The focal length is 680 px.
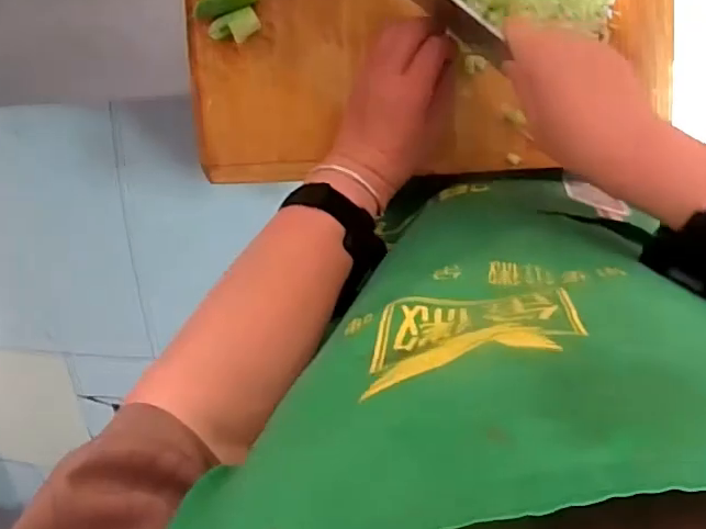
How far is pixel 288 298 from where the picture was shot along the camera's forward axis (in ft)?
1.39

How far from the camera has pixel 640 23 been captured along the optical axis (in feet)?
1.71

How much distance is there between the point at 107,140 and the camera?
1.40 m

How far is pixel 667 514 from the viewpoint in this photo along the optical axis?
0.17 meters

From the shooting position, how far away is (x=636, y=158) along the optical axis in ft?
1.16
